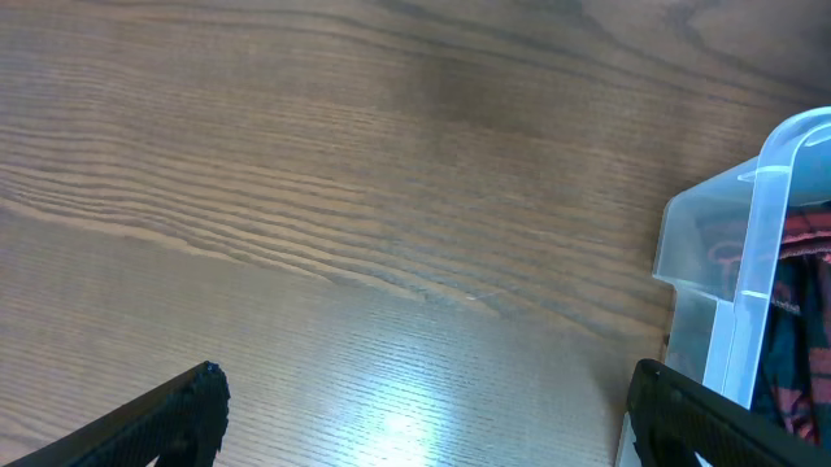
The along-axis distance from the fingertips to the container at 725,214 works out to 14.7 centimetres.
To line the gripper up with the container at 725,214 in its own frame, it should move 17.5 centimetres to the right and 2.2 centimetres down.
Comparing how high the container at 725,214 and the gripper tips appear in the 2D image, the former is higher.
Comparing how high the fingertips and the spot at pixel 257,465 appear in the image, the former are higher.
